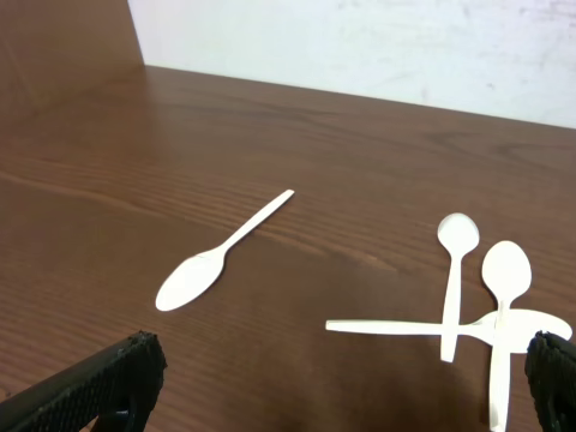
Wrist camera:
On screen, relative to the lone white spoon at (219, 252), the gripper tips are lower.
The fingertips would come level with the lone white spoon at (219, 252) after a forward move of 21cm.
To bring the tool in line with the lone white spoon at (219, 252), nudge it left.
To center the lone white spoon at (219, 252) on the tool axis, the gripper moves 10cm left and 10cm down.
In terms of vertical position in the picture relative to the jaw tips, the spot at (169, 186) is further up.
